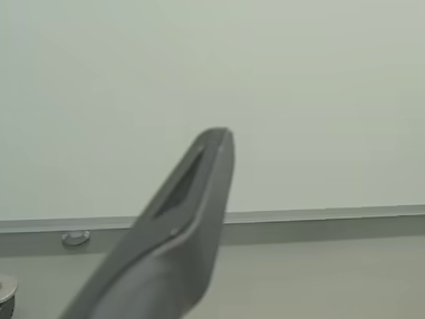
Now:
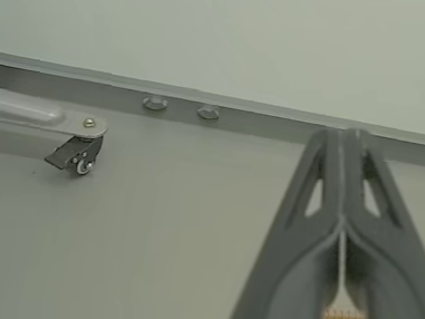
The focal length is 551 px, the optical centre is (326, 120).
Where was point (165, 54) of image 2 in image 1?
[72, 186]
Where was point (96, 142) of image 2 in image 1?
[7, 304]
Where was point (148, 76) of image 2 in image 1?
[60, 212]
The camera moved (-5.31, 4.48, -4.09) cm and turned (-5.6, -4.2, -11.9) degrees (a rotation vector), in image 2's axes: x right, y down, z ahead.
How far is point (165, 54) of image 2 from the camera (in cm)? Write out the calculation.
Match in image 1: (72, 186)
Lens distortion: small
Without the rotation = (72, 186) rotated by (5.6, 4.2, 11.9) degrees = (117, 83)
Shift in x = 117 - 165 = -48 px
Pixels from centre = 117 - 326 = -209 px
Depth = (focal length * move right - pixels from centre * move ahead) / shift = (551 * (-5.31) - (-209) * (-4.09)) / (-48) = (-2925.81 - 854.81) / (-48) = -3780.62 / (-48) = 78.8 cm
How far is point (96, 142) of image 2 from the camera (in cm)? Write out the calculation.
Match in image 1: (7, 304)
Lens distortion: too large to triangulate
Depth: about 70.4 cm
